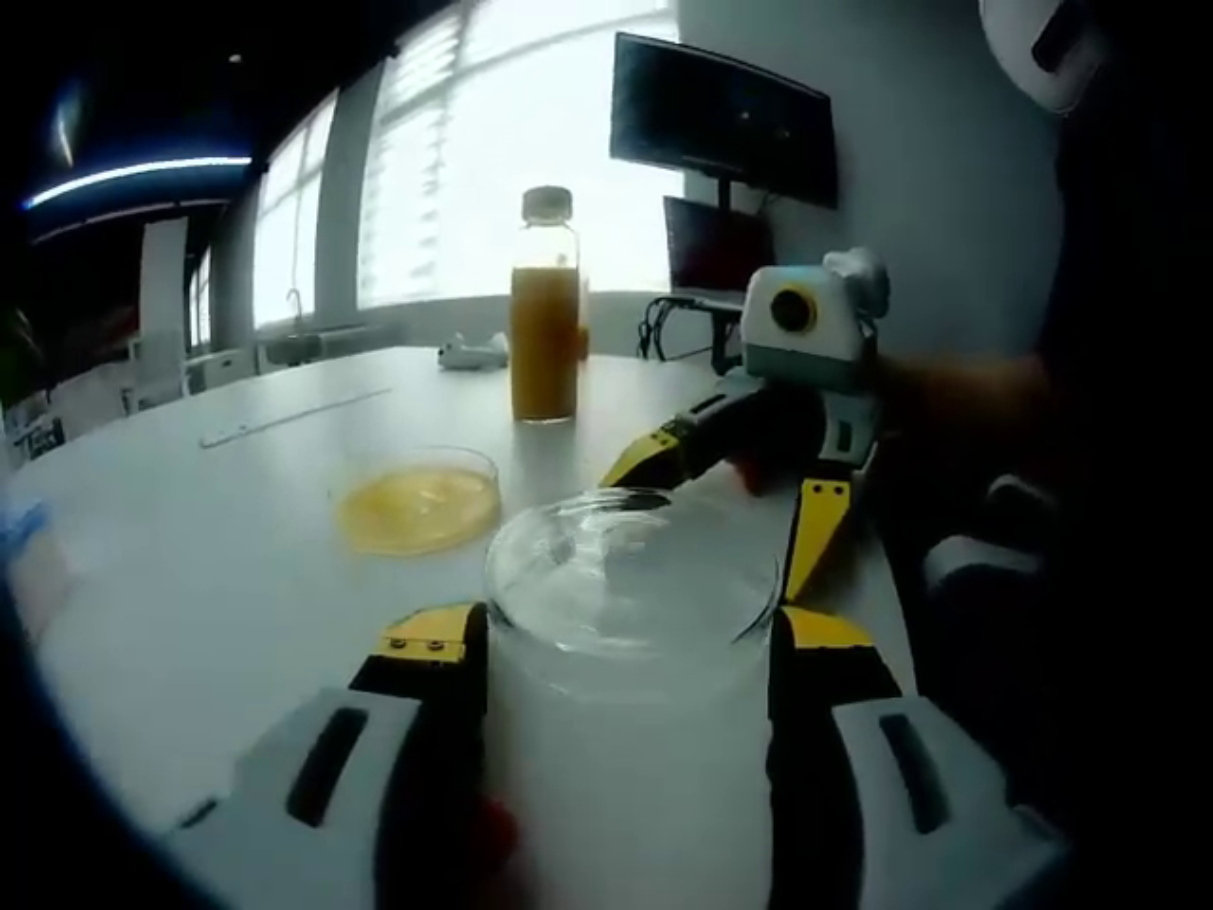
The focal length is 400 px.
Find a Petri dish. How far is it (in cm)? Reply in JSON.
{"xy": [436, 501], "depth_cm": 21.8}
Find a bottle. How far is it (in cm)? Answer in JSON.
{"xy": [544, 289], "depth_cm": 34.7}
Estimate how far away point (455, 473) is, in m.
0.254
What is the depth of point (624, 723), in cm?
10.0
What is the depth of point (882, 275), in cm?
17.7
